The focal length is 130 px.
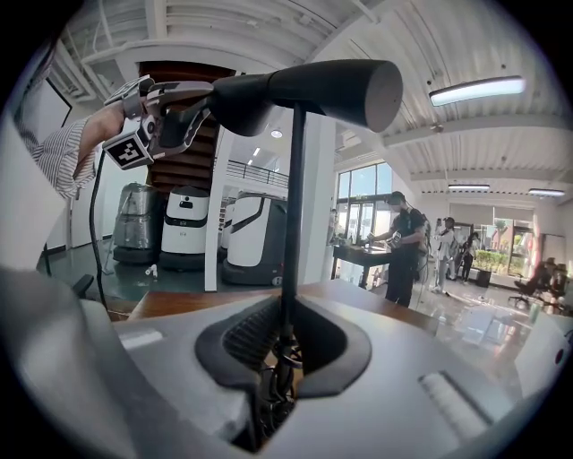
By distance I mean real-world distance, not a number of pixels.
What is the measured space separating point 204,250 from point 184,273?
1.287 feet

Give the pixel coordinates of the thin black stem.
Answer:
[293,197]

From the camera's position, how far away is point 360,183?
7.02 metres

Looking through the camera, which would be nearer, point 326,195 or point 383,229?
point 326,195

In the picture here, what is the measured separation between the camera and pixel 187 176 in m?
2.15

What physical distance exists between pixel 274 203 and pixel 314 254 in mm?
732

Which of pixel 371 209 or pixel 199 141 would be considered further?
pixel 371 209

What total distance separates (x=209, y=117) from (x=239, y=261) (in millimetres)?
2009

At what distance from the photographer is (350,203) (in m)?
7.51

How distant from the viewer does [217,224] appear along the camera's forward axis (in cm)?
105.5

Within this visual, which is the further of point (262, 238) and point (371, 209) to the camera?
point (371, 209)

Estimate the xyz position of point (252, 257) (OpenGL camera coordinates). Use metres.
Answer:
(-0.395, -0.329, -1.503)

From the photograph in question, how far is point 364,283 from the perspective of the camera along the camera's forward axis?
1304mm

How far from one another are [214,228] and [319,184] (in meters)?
1.01

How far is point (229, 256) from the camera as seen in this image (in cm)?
150.2

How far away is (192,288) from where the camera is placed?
1.11 m

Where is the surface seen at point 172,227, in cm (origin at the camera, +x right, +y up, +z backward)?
(-141.6, 2.1, -137.4)

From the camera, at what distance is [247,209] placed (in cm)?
146.5
